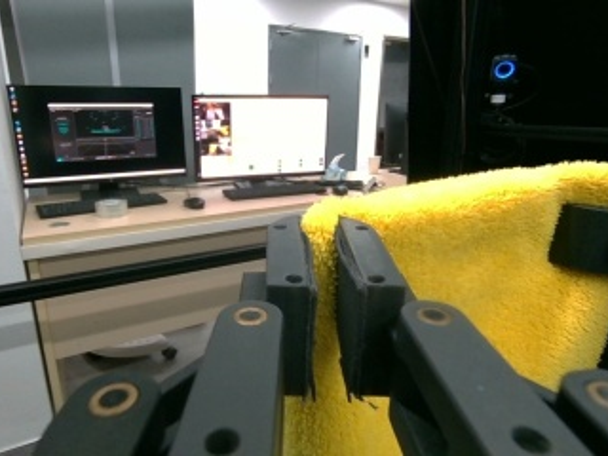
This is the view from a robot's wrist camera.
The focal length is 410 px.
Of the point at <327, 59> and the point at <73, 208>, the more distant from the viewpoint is the point at <327, 59>.
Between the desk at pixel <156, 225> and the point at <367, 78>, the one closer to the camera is the desk at pixel <156, 225>.
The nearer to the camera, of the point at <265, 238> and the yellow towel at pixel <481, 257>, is the yellow towel at pixel <481, 257>.
